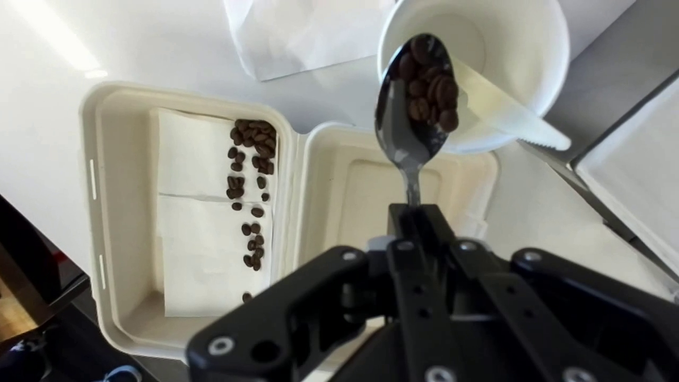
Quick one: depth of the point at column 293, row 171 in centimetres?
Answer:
29.4
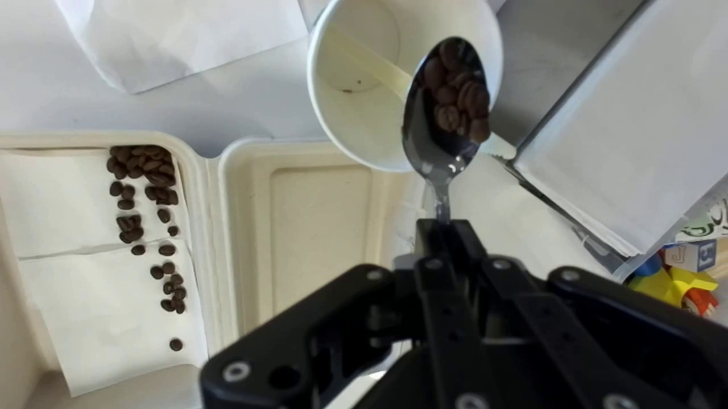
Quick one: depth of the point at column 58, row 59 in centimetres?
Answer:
24.2
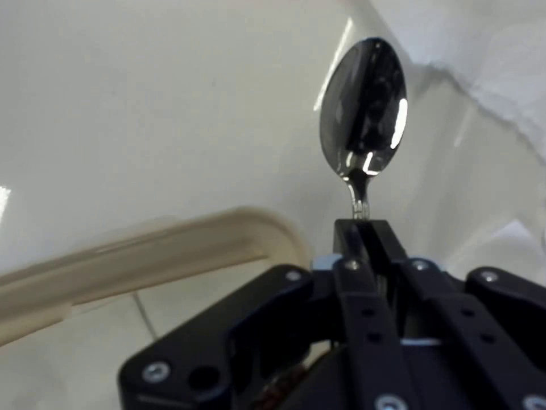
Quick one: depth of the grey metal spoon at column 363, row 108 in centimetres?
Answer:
16.0
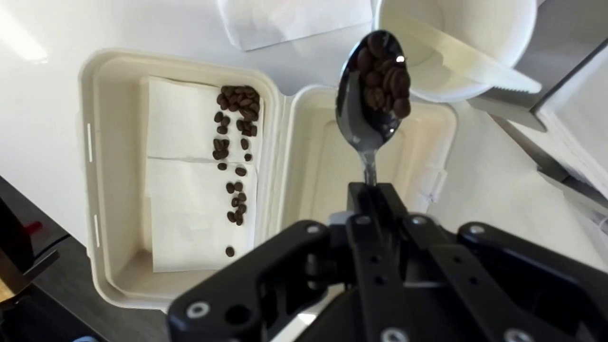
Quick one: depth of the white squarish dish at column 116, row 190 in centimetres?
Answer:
34.0
